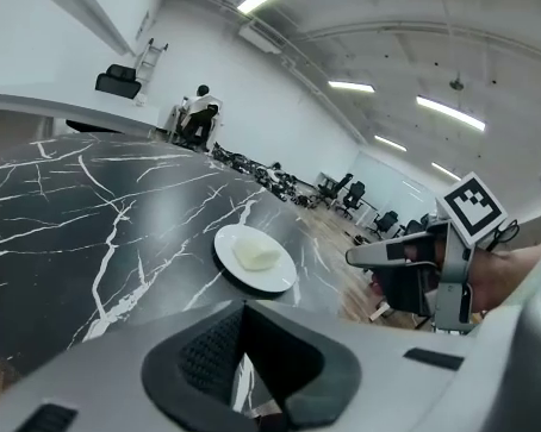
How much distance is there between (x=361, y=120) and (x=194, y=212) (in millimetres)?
6971

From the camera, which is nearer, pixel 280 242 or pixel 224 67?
pixel 280 242

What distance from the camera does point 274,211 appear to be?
55.9cm

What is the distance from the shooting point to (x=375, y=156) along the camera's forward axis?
6.099 metres

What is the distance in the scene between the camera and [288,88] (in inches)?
170.70

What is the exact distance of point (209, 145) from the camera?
8.827ft

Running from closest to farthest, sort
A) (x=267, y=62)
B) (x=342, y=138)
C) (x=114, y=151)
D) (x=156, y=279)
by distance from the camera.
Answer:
1. (x=156, y=279)
2. (x=114, y=151)
3. (x=267, y=62)
4. (x=342, y=138)

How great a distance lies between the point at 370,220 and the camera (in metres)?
5.694

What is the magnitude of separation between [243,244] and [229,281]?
2.69 inches

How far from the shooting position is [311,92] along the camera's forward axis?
4.729 metres

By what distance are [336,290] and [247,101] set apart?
476.0 centimetres

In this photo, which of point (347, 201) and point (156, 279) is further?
point (347, 201)

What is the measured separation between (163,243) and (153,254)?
0.027m

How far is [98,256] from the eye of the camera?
0.145 meters

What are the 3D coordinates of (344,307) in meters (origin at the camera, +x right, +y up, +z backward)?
(0.710, -0.846, -1.554)

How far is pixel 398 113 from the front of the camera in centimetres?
443.6

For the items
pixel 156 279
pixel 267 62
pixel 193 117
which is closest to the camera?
pixel 156 279

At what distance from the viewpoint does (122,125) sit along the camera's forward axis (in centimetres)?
54.4

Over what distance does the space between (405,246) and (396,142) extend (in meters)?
7.043

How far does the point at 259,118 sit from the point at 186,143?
2.382 meters

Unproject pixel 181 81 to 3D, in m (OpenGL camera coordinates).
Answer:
(-1.777, 2.881, -2.982)

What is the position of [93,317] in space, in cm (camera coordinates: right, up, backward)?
(-15.1, -9.1, -10.0)

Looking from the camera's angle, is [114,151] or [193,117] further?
[193,117]
